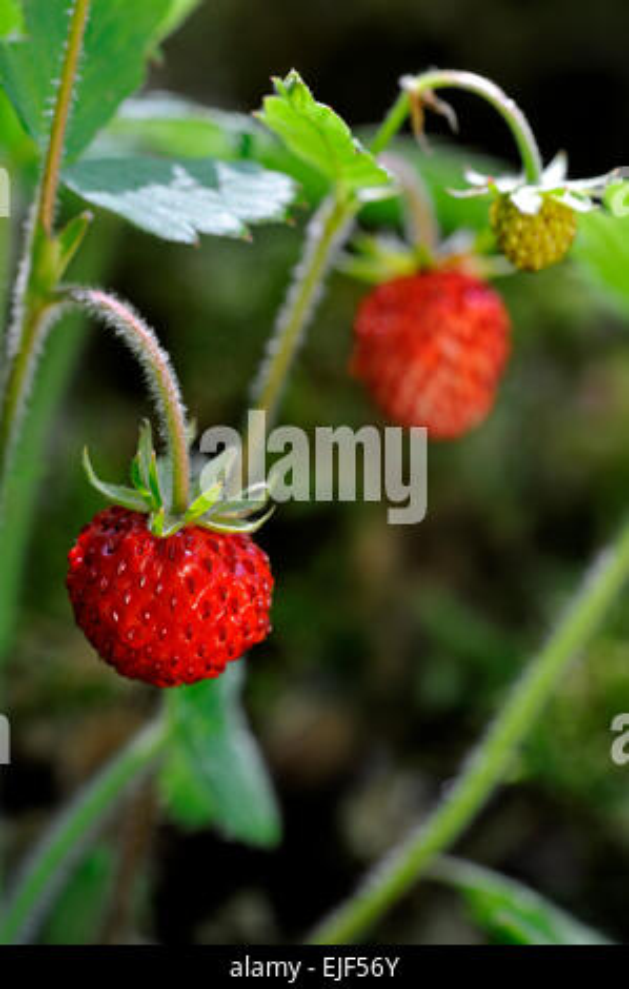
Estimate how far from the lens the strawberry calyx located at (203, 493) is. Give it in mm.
131
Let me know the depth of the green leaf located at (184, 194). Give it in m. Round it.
0.14
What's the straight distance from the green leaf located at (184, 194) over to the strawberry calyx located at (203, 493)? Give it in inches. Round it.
1
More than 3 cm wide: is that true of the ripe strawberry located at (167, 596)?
no
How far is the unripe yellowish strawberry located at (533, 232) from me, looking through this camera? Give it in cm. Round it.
13
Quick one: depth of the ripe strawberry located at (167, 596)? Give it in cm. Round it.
13
